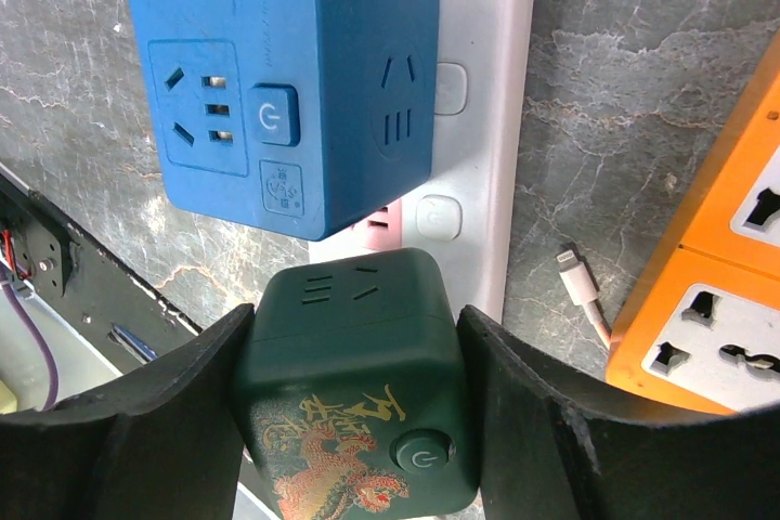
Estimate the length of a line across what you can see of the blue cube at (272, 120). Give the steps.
Real span: about 8.0 cm
Edges: (153, 120), (432, 120)
Span in the image = 432 - 153 = 279 px
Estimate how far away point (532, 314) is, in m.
0.190
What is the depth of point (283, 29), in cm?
9.5
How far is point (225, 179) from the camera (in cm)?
12.0
